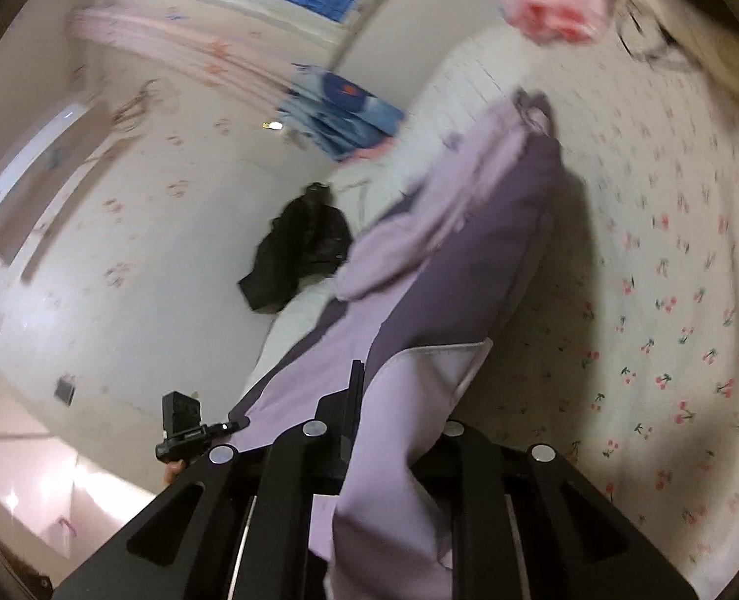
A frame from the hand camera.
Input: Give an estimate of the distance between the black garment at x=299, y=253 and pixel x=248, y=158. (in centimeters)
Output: ~91.7 centimeters
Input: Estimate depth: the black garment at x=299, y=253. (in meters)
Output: ~1.109 meters
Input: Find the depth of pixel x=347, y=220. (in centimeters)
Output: ~109.1 centimeters
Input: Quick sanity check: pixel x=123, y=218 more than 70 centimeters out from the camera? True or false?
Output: True
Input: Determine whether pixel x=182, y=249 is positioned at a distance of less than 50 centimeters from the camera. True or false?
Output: False
